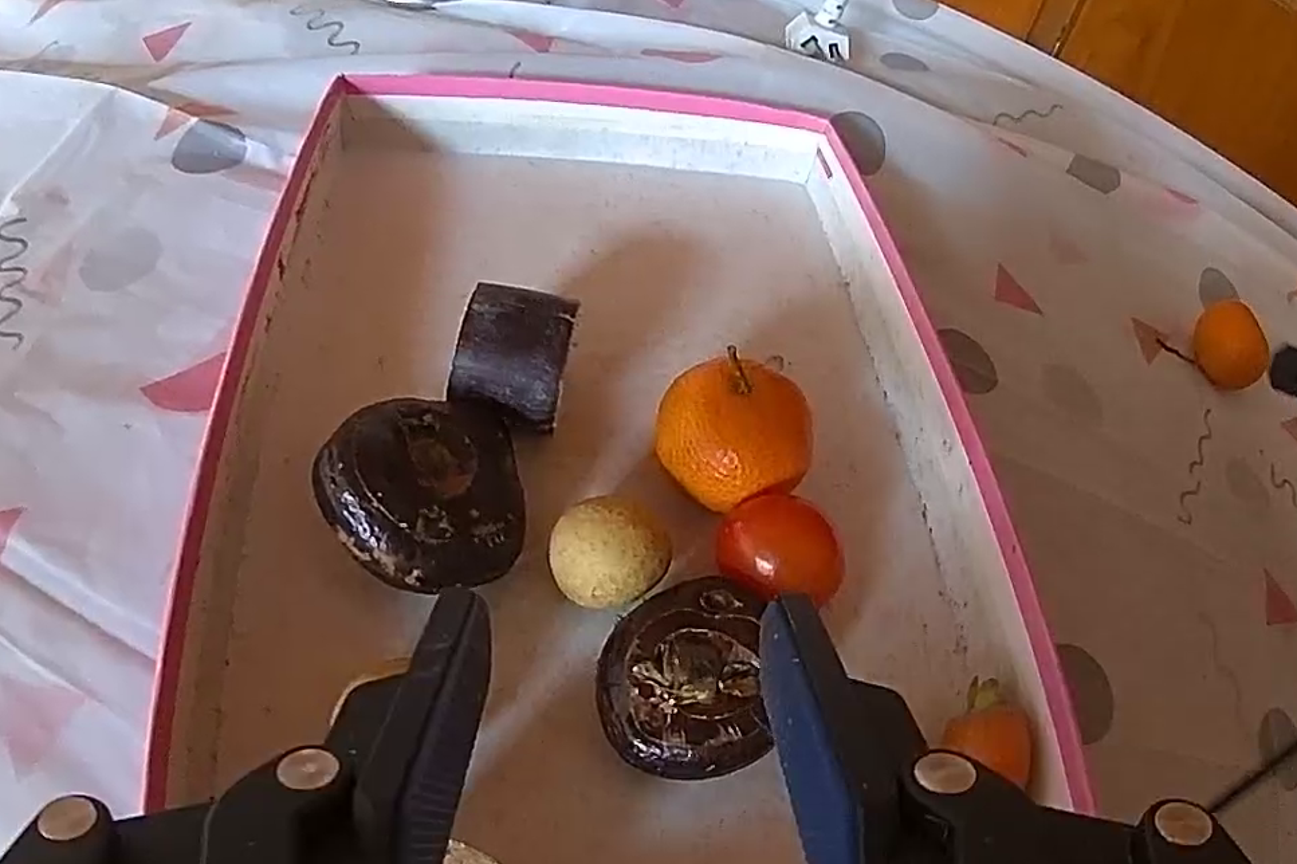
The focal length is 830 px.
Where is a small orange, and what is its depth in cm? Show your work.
Position in the image: (735, 425)
Edge pixels: (665, 469), (802, 394)
Size in pixels = √((802 - 665)² + (469 - 394)²) = 156 px
True size ≈ 3.7 cm
Depth = focal length × true size / size in pixels = 830 × 3.7 / 156 = 19.7 cm
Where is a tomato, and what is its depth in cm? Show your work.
Position in the image: (773, 541)
Edge pixels: (717, 538), (842, 554)
Size in pixels = √((842 - 717)² + (554 - 538)²) = 126 px
True size ≈ 2.9 cm
Depth = focal length × true size / size in pixels = 830 × 2.9 / 126 = 19.1 cm
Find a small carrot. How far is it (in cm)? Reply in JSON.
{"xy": [989, 729], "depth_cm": 15.8}
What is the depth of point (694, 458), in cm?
19.0
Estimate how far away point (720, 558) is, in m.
0.18
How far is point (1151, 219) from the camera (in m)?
0.34
